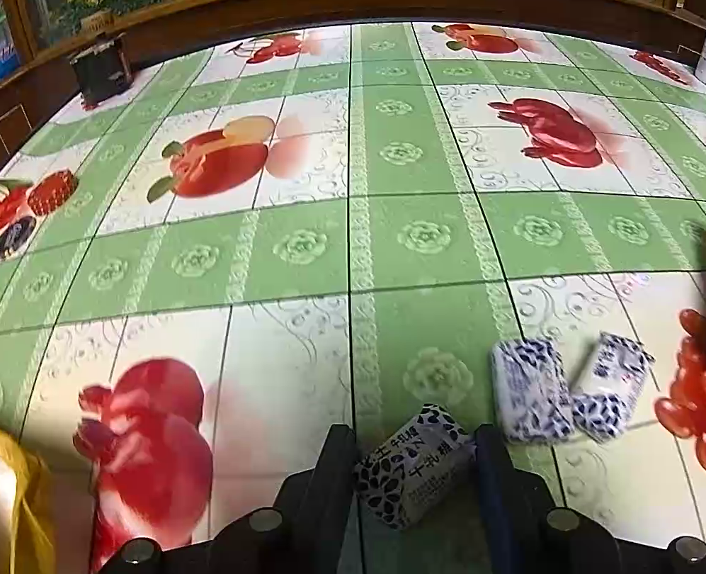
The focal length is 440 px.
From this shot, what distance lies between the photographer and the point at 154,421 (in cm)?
13.7

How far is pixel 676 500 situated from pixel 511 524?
0.08 m

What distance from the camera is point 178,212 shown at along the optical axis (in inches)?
8.35

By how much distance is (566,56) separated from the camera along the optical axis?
1.120ft

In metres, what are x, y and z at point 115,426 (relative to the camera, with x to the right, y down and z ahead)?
(-0.088, 0.047, 0.136)

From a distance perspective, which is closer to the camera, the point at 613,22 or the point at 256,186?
the point at 256,186

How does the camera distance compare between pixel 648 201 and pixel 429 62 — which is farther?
pixel 429 62

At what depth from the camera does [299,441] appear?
0.13 metres

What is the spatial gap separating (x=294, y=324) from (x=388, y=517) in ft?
0.26

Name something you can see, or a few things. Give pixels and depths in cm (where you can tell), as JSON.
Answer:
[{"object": "yellow bag", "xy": [19, 483]}, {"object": "small blue-and-white wrapped candy", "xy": [415, 475], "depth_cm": 10.4}]

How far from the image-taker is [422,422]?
11.4 cm

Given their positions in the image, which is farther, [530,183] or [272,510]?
[530,183]

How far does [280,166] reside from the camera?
229mm

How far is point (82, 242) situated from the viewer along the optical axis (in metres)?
0.21

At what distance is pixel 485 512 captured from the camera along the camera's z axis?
0.09m

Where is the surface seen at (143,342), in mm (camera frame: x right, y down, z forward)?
(-84, 20, 159)

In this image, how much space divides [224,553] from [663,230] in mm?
225

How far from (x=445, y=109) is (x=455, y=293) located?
156mm
